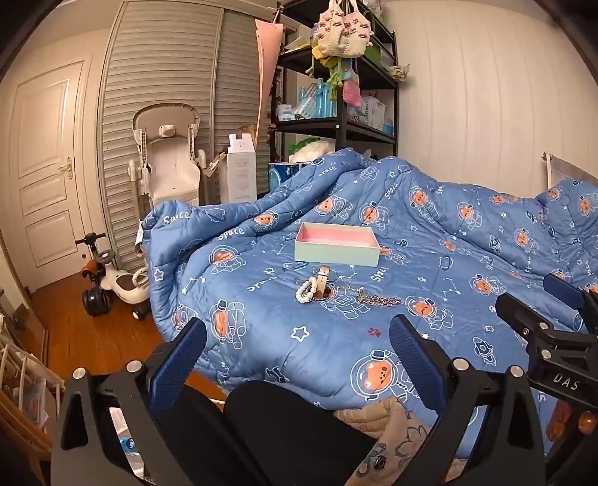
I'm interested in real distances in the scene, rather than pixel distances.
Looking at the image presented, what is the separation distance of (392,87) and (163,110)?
160.0 cm

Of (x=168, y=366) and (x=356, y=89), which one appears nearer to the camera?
(x=168, y=366)

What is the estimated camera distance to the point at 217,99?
4.690ft

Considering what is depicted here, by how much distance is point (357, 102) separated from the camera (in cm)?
89.0

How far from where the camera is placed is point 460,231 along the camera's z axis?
635 mm

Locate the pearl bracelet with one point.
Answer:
(307, 291)

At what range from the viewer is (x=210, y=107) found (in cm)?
140.6

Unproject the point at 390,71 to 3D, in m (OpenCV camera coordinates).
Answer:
(0.632, -1.238, 1.112)

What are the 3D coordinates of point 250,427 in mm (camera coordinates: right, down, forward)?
(-61, 226, 227)

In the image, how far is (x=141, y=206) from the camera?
1.18 m

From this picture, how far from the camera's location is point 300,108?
1.08 m

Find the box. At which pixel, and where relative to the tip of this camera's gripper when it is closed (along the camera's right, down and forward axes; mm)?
(336, 254), offset (87, -30, 385)

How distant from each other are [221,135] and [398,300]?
5.803ft

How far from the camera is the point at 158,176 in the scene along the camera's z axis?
4.109ft

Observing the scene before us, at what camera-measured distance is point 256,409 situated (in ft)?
0.83

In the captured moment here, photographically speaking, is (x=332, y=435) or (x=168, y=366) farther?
(x=332, y=435)

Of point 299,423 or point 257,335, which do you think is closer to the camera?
point 299,423

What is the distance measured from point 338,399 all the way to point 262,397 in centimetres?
10.8

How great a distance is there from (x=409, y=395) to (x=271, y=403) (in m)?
0.18
